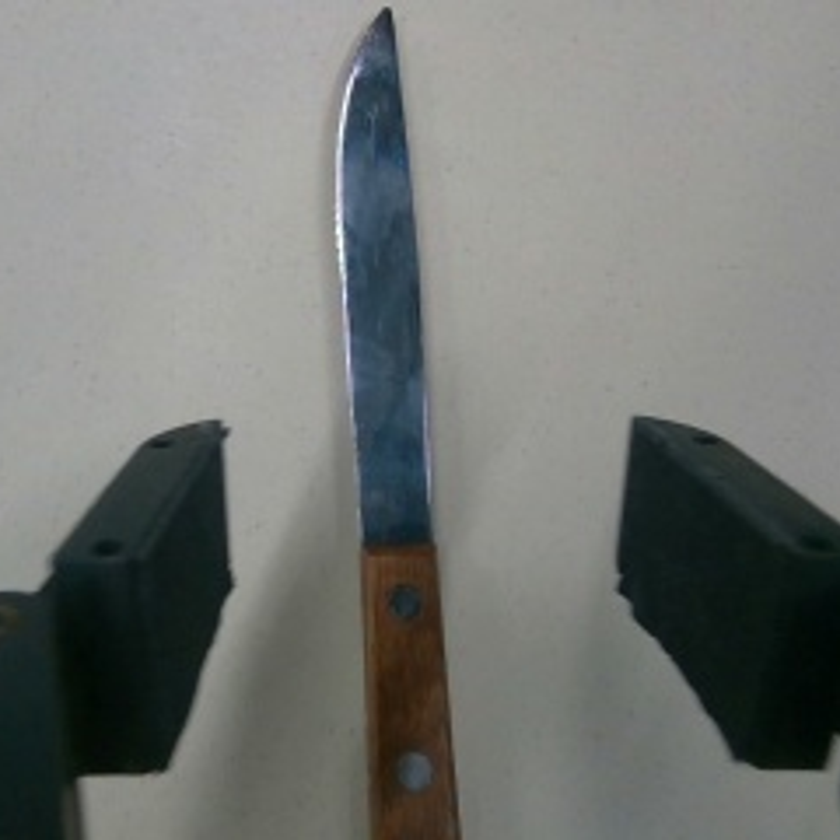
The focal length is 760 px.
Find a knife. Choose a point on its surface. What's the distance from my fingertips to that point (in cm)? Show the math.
Where the fingertips would meet: at (432, 470), depth ≈ 11.4 cm
Knife: at (390, 435), depth ≈ 14.7 cm
Ahead = object depth − fingertip depth = 14.7 − 11.4 = 3.3 cm
Right of the fingertips ≈ -0.5 cm
Down from the fingertips ≈ -0.5 cm
Total distance = √(ahead² + right² + down²) = √(3.3² + (-0.5)² + (-0.5)²) = 3.4 cm
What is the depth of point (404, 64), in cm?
16.5
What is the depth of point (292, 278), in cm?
15.5
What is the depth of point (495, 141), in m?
0.162
